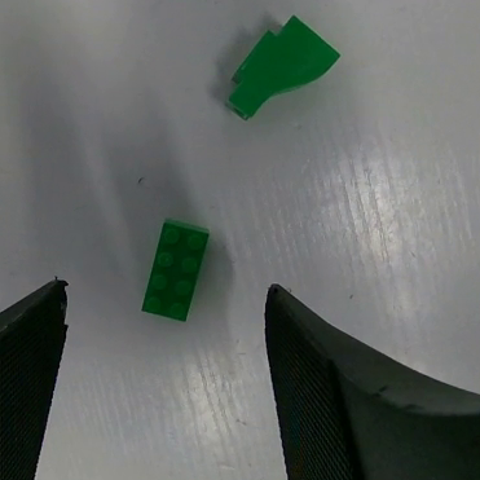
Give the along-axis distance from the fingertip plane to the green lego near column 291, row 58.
The green lego near column 291, row 58: 5.6 centimetres.
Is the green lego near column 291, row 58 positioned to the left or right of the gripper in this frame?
I'd say right.
